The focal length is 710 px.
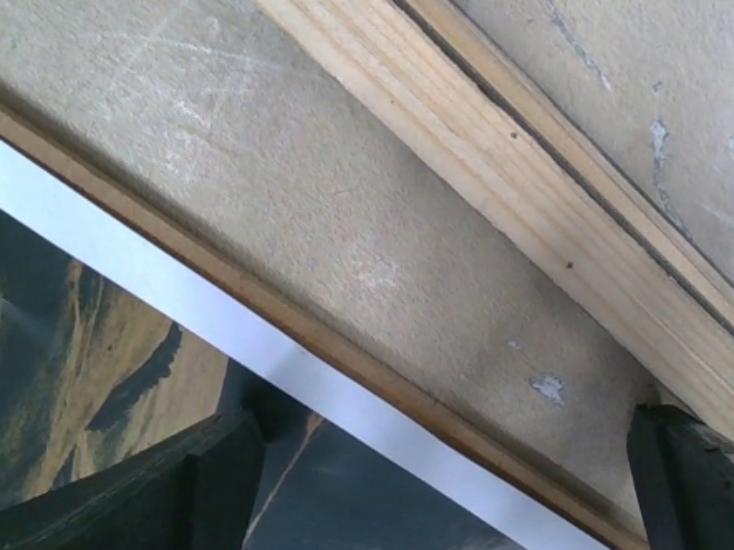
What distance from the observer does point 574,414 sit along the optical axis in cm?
14.6

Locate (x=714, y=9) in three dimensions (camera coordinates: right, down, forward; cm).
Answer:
(5.9, -4.6, 11.5)

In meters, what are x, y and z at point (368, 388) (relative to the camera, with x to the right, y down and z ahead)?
(0.001, 0.024, 0.148)

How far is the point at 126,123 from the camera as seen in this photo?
5.71 inches

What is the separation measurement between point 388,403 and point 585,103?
7.1cm

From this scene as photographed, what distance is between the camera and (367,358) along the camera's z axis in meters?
0.148

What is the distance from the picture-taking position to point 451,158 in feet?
0.423

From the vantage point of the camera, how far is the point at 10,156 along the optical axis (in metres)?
0.146

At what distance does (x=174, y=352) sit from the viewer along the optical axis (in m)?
0.155

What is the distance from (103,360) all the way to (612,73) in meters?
0.118

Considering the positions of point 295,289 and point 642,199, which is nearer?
point 642,199

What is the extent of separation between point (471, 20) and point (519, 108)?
0.017 meters

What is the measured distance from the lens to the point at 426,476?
154 mm

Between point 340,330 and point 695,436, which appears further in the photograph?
point 340,330

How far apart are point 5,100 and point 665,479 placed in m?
0.144

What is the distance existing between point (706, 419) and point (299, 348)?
8.5 centimetres

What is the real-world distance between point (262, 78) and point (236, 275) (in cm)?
3.8

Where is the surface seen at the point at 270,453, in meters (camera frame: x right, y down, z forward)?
(-0.021, 0.039, 0.160)

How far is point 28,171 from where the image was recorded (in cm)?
14.7

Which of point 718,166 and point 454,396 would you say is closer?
point 718,166

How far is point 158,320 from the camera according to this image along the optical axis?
6.04 inches
